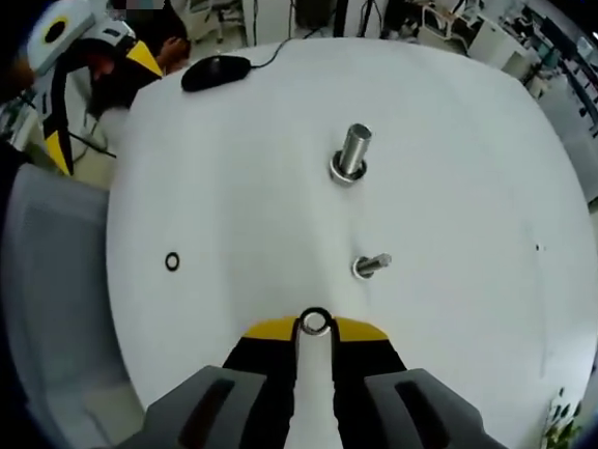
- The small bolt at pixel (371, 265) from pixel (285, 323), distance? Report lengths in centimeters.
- 7.5cm
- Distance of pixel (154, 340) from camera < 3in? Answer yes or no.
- No
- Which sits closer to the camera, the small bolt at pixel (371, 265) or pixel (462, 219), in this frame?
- The small bolt at pixel (371, 265)
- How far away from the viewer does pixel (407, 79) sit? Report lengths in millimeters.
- 265mm
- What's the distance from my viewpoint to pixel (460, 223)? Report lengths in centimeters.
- 19.6cm
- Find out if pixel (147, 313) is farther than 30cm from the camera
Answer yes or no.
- No
